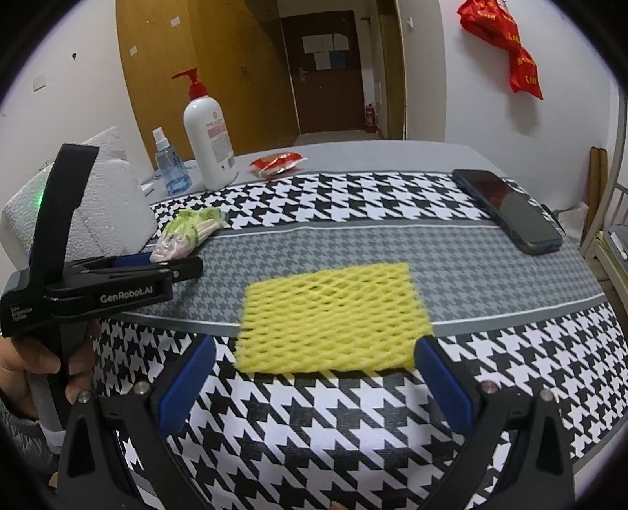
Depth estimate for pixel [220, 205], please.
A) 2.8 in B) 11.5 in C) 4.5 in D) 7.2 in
B
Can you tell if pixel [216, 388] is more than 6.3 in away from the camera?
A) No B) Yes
A
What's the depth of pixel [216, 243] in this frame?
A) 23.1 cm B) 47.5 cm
A
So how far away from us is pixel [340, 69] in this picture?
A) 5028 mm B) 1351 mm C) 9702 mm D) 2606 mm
D
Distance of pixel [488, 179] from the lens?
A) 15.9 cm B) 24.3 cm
B
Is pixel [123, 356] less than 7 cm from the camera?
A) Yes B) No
B
